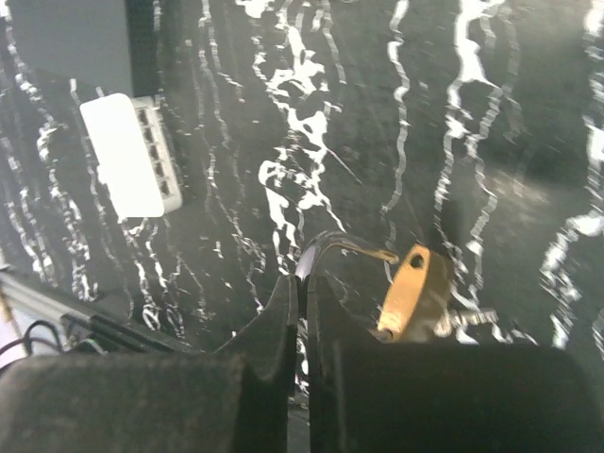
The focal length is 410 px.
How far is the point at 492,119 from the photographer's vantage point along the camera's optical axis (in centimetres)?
20.6

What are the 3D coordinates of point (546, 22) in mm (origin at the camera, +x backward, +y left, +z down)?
(-180, -110, -91)

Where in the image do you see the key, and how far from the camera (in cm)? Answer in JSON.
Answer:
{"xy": [467, 319], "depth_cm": 25.4}

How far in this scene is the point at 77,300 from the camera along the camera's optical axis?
0.575 m

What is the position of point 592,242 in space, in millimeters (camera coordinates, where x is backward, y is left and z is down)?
(-200, -146, 8)

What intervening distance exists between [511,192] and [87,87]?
0.366m

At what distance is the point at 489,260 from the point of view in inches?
9.17

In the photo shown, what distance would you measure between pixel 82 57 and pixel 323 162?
216 mm

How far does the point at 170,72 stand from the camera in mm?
315

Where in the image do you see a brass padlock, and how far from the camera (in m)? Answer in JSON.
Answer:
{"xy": [415, 283], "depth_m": 0.204}

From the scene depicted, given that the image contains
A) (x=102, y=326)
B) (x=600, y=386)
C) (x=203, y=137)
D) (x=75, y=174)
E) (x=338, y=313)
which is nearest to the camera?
(x=600, y=386)

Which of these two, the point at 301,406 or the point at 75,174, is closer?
the point at 301,406

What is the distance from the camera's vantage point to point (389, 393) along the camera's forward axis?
3.3 centimetres

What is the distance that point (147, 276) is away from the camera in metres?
0.443

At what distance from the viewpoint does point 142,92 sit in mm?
317

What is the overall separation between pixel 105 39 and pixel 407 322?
0.290m

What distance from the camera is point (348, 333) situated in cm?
8.8

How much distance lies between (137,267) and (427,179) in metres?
0.336

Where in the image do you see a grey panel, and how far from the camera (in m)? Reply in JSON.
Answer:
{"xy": [71, 42], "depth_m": 0.327}

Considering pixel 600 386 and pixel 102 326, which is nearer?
pixel 600 386
